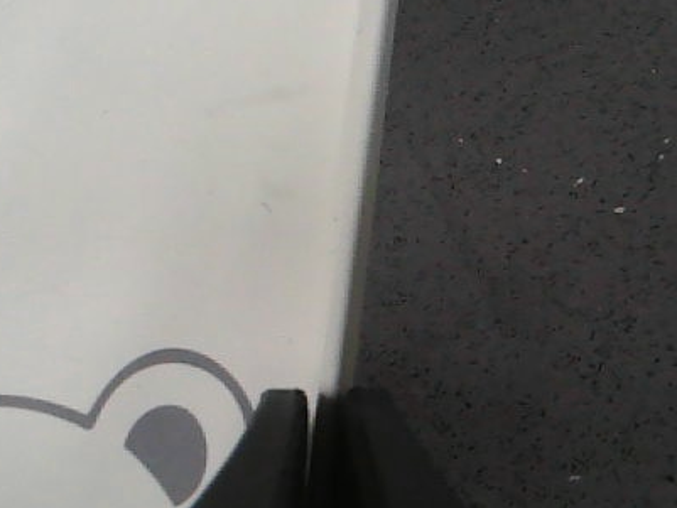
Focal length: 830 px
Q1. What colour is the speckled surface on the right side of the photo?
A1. It is dark grey with small black and white specks.

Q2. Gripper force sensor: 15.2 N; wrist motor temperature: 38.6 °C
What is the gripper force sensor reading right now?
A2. The gripper force sensor reads 15.2 N.

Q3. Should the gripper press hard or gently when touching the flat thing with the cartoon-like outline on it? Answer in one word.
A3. Gently

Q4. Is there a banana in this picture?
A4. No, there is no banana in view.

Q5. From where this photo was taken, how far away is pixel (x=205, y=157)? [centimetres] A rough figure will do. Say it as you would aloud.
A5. Sixteen centimetres.

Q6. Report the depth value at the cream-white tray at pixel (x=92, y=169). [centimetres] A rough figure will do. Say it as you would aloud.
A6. Seventeen centimetres.

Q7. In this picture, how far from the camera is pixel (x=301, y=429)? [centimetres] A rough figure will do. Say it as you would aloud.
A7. Ten centimetres.

